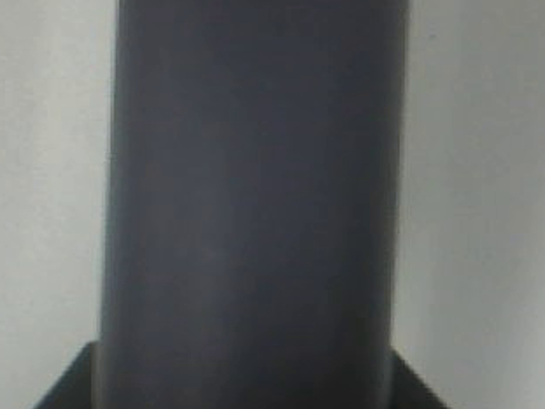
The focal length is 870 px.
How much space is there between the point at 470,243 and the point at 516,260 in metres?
0.014

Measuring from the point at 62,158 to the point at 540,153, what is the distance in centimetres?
14.2

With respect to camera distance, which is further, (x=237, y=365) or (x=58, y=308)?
(x=58, y=308)

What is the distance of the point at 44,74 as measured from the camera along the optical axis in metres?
0.258

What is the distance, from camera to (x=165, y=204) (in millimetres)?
83

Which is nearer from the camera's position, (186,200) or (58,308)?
(186,200)

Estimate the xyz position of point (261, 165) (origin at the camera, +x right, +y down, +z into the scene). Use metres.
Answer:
(-0.001, -0.004, 0.083)

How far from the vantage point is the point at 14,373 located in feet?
0.915

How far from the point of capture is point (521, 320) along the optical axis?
271 millimetres

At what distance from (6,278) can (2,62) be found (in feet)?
0.220

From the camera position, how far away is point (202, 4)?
0.267ft

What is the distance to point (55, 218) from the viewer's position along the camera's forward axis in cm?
26.7

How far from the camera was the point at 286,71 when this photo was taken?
82 mm

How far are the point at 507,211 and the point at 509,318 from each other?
0.109 feet

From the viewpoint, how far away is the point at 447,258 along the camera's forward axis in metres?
0.267

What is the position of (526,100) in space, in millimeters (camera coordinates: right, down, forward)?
(73, -30, 256)

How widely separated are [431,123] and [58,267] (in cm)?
12.2

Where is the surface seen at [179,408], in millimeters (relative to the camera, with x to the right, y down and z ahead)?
(-9, 19, 84)

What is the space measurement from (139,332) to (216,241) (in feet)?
0.039

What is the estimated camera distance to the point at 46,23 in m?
0.254
